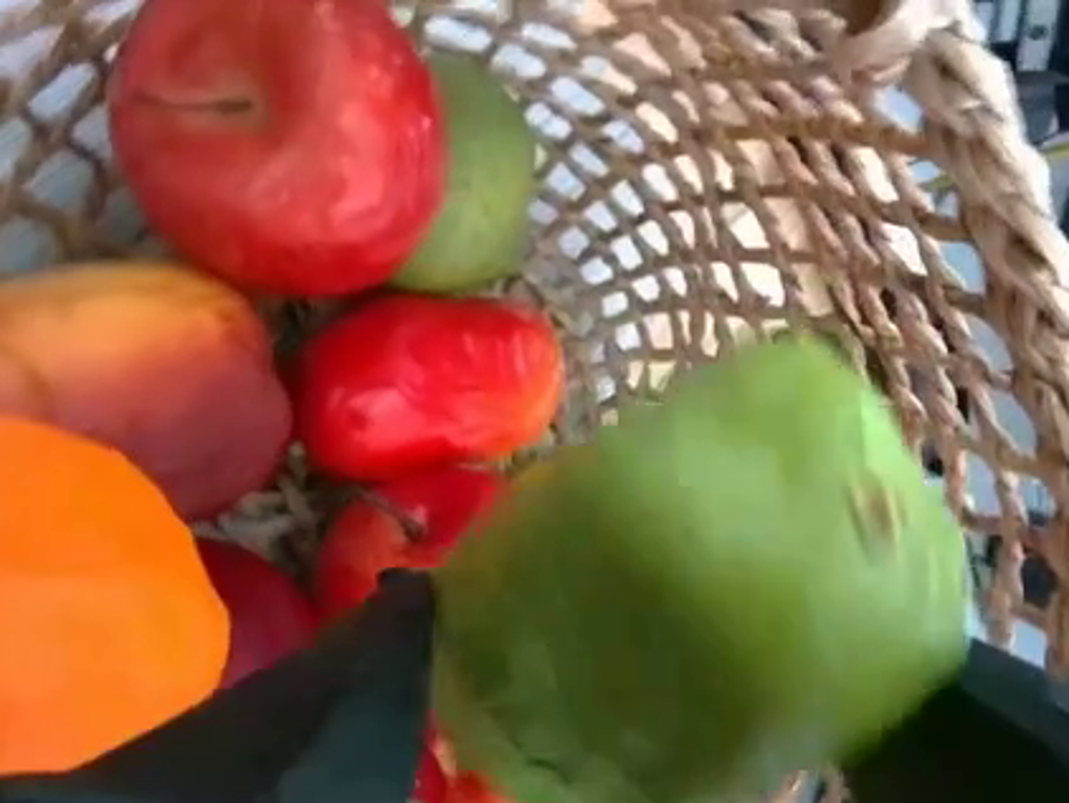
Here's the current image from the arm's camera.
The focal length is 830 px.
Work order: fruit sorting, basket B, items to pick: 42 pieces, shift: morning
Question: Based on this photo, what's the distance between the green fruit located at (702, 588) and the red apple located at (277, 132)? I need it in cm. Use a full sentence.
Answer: Between the green fruit located at (702, 588) and the red apple located at (277, 132), the distance is 14.1 cm.

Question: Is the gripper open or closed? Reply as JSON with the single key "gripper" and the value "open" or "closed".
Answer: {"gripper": "open"}

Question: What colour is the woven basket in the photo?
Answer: Light brown

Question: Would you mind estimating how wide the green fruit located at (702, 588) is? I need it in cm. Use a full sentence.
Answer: A grasp on the green fruit located at (702, 588) requires a jaw opening of about 3.8 cm.

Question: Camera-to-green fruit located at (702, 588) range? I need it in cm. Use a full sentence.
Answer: The camera depth at the green fruit located at (702, 588) is 7.4 cm.

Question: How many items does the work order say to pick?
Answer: 42 pieces

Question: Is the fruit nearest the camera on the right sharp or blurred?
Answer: Blurred

